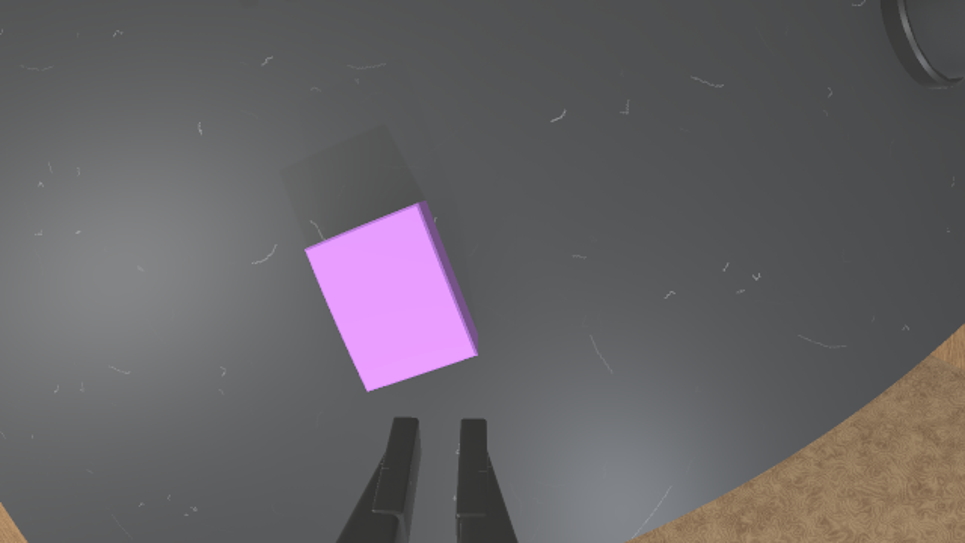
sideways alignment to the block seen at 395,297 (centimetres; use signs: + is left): +2.6
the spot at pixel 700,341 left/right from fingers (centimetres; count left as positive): -13.1
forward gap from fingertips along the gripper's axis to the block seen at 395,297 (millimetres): 90
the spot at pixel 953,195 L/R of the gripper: right
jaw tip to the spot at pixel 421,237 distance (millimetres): 100
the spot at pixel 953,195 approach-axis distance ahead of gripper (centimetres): 13.2
